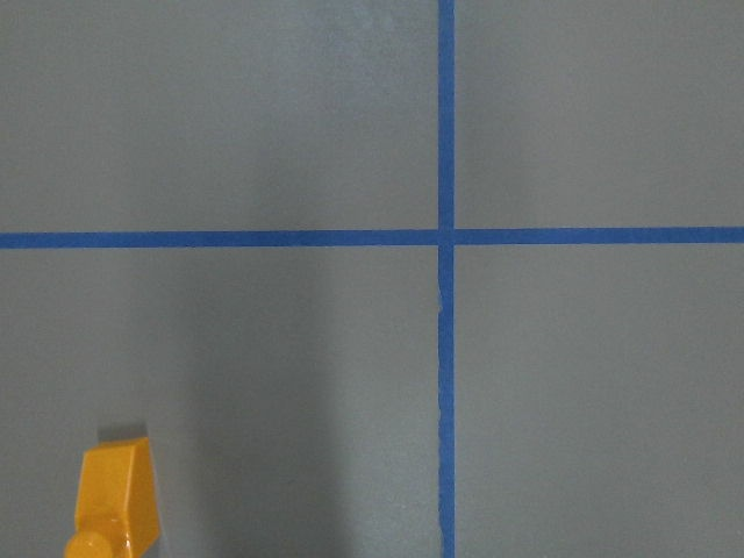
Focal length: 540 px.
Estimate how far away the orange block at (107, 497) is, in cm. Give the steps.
True span ≈ 4.3 cm
Opposite edges: (78, 497), (155, 497)
Span in the image = 155 − 78 = 77 px
Distance = focal length × true span ÷ span in the image = 540 × 4.3 ÷ 77 = 30.2 cm
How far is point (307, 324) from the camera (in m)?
0.337
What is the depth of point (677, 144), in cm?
33.2
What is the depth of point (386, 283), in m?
0.336
